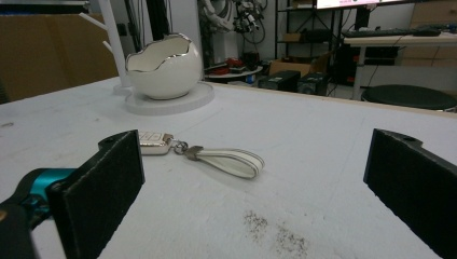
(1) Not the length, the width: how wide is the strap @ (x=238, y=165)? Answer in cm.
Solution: 2.2
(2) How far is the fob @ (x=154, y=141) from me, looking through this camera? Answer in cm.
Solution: 26.9
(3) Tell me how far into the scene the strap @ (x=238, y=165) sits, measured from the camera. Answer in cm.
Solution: 23.5
